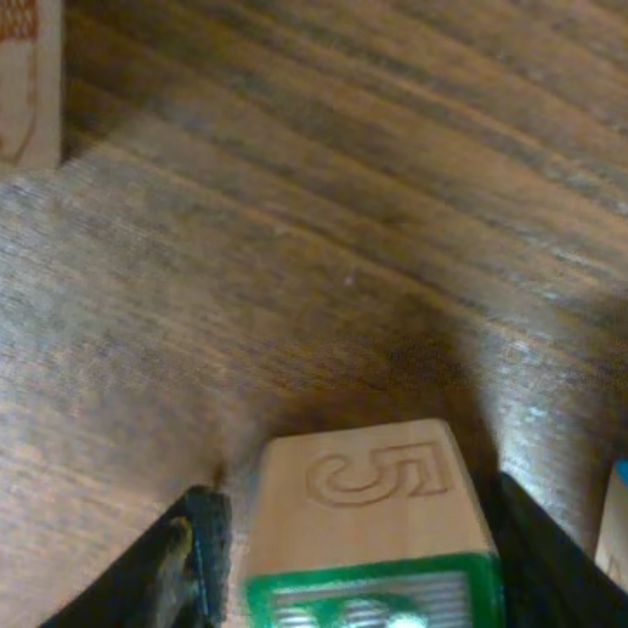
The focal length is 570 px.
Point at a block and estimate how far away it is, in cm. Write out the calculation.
Location: (370, 543)
Endpoints: (253, 524), (485, 524)
Apparent size = 485 - 253 = 232 px
Physical size: about 3.0 cm
Depth = focal length * physical size / apparent size = 570 * 3.0 / 232 = 7.4 cm
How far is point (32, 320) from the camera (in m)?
0.09
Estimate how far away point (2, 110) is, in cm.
6.4
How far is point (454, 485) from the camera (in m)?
0.08
